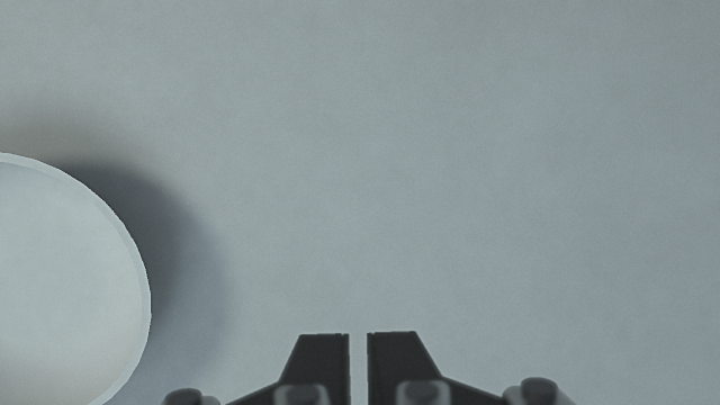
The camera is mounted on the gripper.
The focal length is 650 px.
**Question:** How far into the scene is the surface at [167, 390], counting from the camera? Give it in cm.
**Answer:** 24.1 cm

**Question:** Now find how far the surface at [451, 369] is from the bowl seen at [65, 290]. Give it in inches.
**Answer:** 5.6 in

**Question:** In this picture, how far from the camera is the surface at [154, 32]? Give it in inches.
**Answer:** 8.4 in

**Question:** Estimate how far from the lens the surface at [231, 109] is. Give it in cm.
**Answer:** 21.7 cm

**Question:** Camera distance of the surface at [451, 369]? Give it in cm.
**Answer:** 23.7 cm

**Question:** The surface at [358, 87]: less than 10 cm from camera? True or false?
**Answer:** false

